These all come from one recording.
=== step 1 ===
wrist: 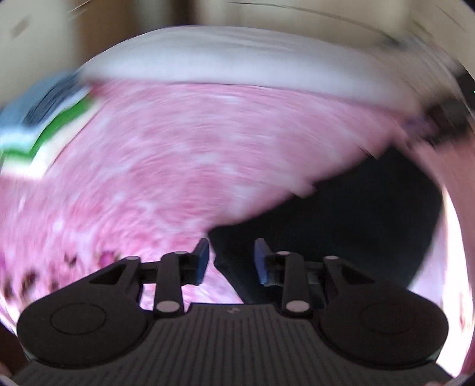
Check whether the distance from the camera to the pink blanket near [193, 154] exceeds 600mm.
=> Nope.
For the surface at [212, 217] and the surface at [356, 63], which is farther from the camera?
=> The surface at [356, 63].
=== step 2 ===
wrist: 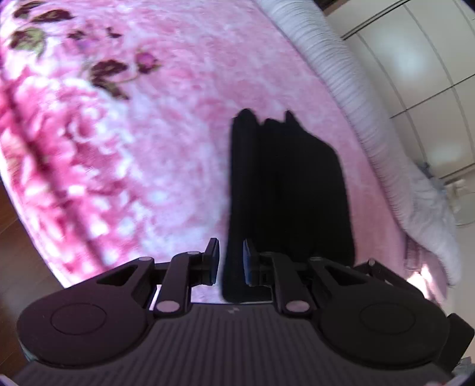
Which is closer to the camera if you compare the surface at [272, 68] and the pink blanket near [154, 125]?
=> The pink blanket near [154, 125].
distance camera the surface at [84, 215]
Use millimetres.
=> 151mm.
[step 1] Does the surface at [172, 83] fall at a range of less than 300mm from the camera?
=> Nope.
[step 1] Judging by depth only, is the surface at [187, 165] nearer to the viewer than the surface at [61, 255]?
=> Nope.
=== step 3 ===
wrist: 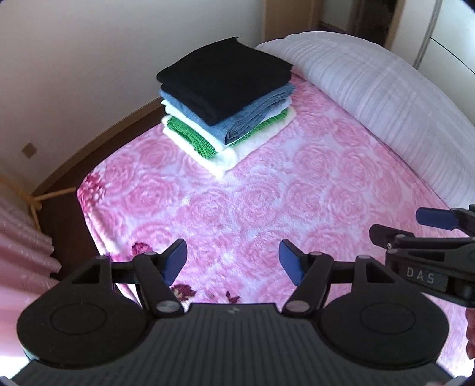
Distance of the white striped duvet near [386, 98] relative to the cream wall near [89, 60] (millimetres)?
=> 1375mm.
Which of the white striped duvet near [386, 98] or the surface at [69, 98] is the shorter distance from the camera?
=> The white striped duvet near [386, 98].
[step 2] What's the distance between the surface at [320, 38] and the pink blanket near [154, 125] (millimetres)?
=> 703mm.
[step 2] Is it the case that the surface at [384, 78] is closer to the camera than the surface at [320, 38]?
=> Nope.
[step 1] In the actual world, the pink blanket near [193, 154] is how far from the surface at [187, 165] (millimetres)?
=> 34mm.
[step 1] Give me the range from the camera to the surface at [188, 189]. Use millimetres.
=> 381mm.
